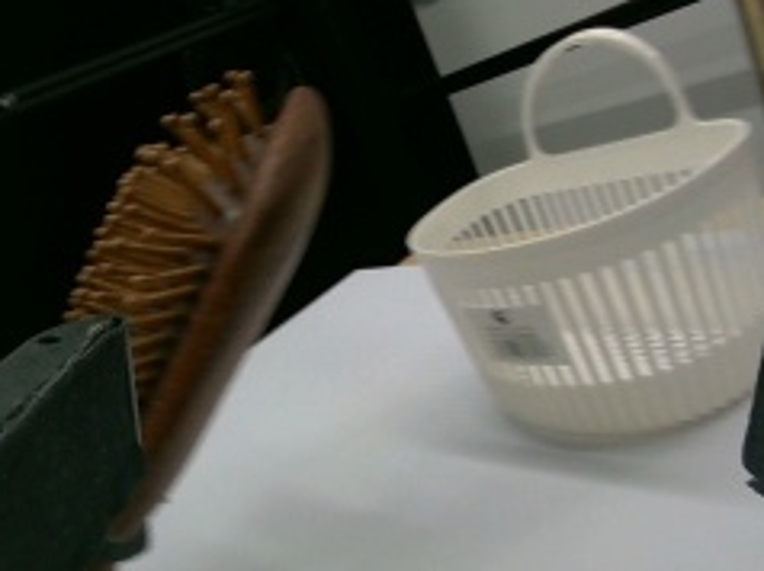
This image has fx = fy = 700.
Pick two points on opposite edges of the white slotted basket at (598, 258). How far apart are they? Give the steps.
Physical size: about 15.7 cm
Edges: (508, 408), (721, 119)
Apparent size = sqrt((721 - 508)^2 + (408 - 119)^2) = 359 px
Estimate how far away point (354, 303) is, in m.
0.641
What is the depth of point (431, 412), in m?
0.397
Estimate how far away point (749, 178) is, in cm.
26.7
